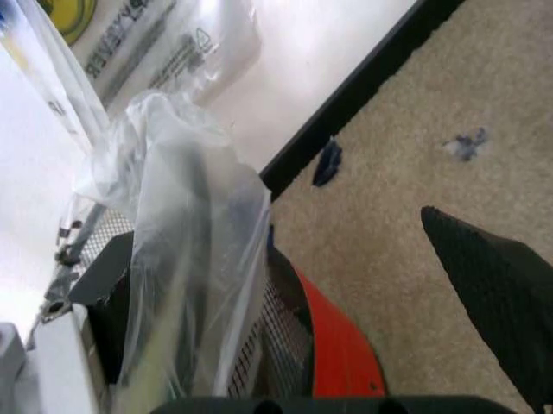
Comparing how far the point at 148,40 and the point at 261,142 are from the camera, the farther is the point at 261,142.
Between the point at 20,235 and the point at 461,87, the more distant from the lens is the point at 20,235.
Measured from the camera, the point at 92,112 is 27 cm away.
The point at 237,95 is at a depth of 40 cm.
